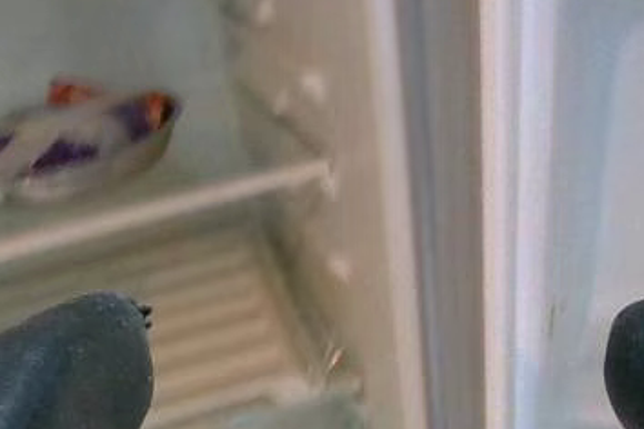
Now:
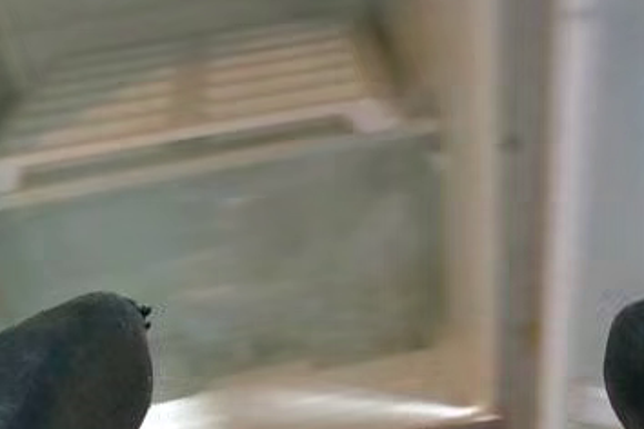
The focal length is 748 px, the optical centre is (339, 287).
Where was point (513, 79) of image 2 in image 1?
[448, 402]
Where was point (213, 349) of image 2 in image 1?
out of view
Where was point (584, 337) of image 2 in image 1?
out of view
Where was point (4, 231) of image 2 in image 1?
out of view
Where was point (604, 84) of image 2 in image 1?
out of view
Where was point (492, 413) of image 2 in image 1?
out of view
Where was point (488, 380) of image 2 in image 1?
out of view
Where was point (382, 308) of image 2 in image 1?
out of view
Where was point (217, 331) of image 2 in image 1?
out of view
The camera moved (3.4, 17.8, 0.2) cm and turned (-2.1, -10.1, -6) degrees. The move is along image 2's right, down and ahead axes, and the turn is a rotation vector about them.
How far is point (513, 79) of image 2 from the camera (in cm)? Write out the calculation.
In image 1: (448, 402)
Lens distortion: small
Without the rotation = (448, 402) rotated by (2.1, 10.1, 6) degrees = (575, 396)
Disparity in y = 396 - 79 = 317 px
Pixels from centre = 396 - 287 = 109 px
Depth = (focal length * move down - pixels from centre * move ahead) / disparity = (748 * 17.8 - 109 * 0.2) / 317 = (13314.4 - 21.8) / 317 = 13292.6 / 317 = 41.9 cm
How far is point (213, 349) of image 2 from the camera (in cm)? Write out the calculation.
In image 1: out of view, so can't triangulate
Estimated depth ~ 65.9 cm
